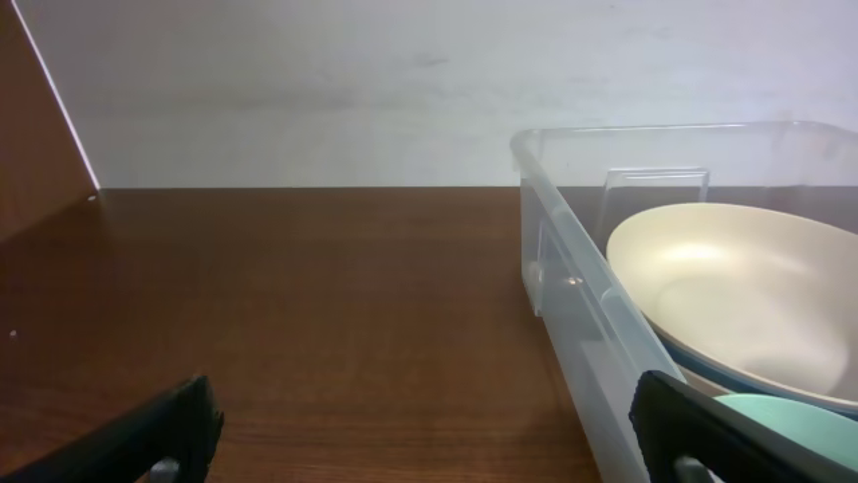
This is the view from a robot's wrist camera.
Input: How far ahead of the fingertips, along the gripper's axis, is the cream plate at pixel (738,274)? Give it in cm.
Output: 23.7 centimeters
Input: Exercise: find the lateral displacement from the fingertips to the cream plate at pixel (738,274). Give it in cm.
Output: right: 25.3 centimeters
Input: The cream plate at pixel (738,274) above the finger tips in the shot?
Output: yes
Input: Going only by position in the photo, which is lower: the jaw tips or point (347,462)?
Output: point (347,462)
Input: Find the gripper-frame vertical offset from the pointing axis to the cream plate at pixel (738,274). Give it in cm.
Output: down: 10.7 centimeters
